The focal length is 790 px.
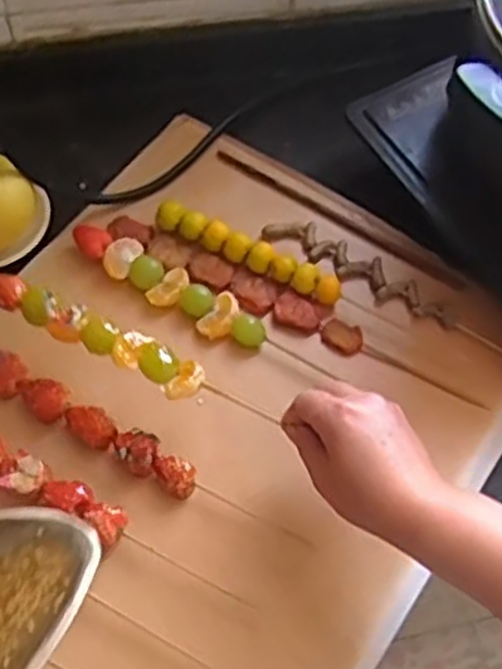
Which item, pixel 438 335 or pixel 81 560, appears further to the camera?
pixel 438 335

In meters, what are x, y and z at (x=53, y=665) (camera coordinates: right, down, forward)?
(-0.126, 0.210, 0.483)

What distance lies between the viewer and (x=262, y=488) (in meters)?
0.577

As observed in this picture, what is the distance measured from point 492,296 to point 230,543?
0.953 feet

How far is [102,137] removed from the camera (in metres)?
0.729

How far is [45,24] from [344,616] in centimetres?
53.7

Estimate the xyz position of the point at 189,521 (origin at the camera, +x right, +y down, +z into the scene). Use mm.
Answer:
(-43, 131, 546)

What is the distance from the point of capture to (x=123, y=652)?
496 mm

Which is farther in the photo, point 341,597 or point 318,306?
point 318,306

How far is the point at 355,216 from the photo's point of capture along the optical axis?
69.1 centimetres

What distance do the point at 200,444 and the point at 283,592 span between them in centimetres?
13.1

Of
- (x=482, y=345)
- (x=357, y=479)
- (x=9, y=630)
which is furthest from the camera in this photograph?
(x=482, y=345)

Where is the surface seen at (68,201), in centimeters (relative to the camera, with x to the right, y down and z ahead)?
(-14.9, -10.7, 66.8)

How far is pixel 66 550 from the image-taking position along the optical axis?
39.8cm

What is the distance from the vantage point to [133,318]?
24.51 inches

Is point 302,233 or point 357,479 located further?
point 302,233

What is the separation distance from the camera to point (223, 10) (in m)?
0.737

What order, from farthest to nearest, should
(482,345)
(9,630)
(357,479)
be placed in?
(482,345) → (357,479) → (9,630)

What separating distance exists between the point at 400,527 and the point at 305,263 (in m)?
0.258

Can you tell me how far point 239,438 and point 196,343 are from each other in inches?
3.30

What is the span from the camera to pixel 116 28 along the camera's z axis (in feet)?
2.354

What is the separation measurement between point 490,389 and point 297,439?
0.587ft

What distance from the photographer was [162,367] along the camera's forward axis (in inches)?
21.41
